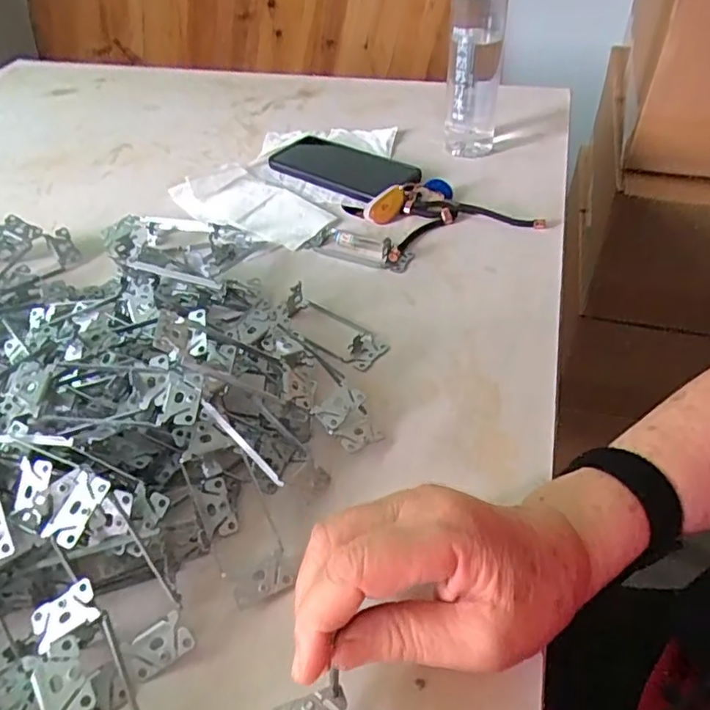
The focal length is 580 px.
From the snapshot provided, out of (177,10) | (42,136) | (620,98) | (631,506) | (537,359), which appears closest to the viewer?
(631,506)

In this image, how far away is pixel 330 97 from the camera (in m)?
0.777

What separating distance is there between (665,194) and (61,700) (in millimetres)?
765

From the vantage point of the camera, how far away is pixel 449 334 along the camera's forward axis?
1.486ft

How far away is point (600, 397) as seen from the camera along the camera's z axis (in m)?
0.952

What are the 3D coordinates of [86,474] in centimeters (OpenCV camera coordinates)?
(-13.2, 5.9, 28.7)

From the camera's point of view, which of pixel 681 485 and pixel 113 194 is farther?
pixel 113 194

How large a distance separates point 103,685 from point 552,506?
0.771 feet

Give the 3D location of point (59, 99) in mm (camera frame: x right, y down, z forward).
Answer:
(-419, -363, 829)

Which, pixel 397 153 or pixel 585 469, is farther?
pixel 397 153

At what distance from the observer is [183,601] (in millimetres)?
313

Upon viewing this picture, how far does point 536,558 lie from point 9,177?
0.684 metres

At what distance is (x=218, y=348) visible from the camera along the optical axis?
374 millimetres

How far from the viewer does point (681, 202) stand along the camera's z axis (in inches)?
27.84

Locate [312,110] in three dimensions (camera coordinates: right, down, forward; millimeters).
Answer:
(-56, -317, 757)

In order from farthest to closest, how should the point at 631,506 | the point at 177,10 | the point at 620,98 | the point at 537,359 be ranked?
the point at 177,10
the point at 620,98
the point at 537,359
the point at 631,506

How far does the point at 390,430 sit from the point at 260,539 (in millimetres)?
111

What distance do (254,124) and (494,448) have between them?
1.814 ft

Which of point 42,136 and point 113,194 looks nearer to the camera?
point 113,194

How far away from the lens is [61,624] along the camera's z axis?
280mm

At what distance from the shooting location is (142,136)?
0.722 meters

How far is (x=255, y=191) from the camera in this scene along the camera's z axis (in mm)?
610

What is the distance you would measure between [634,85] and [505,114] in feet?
1.222
